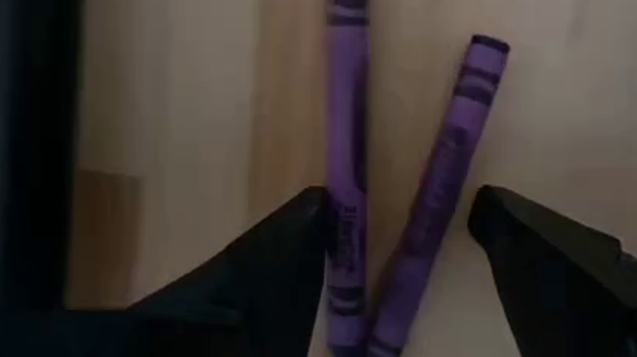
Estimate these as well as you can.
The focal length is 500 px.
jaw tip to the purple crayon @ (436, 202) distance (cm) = 1.5
